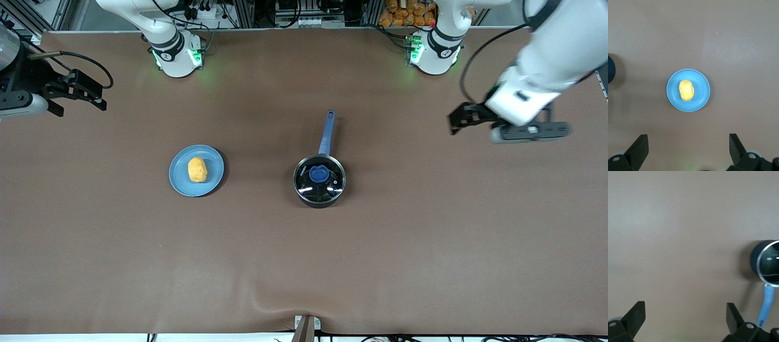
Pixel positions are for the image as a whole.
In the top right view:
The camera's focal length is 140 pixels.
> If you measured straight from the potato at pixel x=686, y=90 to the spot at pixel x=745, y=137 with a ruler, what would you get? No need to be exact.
About 37 centimeters.
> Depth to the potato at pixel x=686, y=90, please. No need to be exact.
About 60 centimeters.
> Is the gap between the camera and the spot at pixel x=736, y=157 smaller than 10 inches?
Yes.
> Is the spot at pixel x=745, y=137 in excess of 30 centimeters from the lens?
Yes.
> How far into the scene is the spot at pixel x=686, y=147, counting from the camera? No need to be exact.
About 69 centimeters.
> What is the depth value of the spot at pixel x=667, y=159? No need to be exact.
About 71 centimeters.
